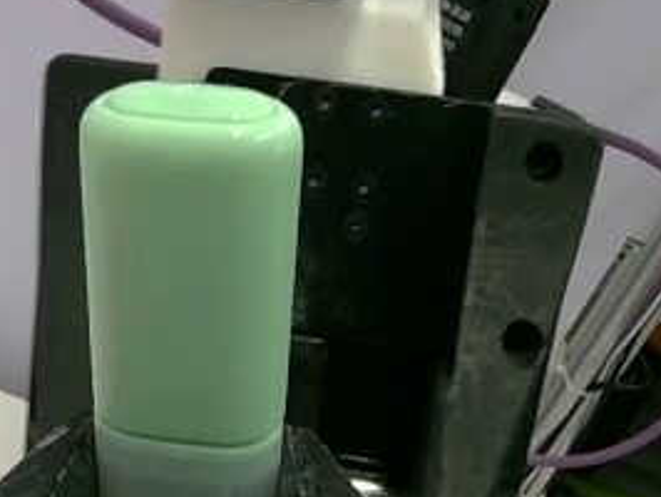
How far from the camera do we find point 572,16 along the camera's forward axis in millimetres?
683

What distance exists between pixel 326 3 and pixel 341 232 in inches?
1.73

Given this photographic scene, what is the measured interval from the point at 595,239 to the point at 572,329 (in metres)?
0.075

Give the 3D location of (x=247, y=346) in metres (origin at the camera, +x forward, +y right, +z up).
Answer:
(0.106, -0.009, -0.011)

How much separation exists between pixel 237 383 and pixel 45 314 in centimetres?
7.6

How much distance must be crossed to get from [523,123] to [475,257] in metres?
0.025

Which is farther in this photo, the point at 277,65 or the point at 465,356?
the point at 277,65

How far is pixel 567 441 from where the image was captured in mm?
808

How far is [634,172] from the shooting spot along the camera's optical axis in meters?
0.745

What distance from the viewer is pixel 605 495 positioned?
9.458 ft

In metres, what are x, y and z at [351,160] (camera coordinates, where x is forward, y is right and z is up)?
(0.192, 0.004, 0.017)

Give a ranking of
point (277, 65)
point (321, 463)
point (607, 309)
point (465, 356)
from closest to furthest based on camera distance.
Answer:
1. point (321, 463)
2. point (465, 356)
3. point (277, 65)
4. point (607, 309)

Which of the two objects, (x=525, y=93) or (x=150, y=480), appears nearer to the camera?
(x=150, y=480)

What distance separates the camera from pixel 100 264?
104mm

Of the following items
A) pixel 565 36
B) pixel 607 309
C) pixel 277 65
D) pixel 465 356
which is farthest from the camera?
pixel 607 309

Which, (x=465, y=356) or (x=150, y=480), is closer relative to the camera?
(x=150, y=480)

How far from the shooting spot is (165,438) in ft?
0.364

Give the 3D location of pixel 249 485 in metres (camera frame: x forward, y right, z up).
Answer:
(0.115, -0.010, -0.028)

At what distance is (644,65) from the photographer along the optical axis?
69.6 cm

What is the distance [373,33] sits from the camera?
0.639ft

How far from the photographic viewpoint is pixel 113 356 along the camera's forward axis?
0.356 ft

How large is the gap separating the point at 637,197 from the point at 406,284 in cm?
59.5
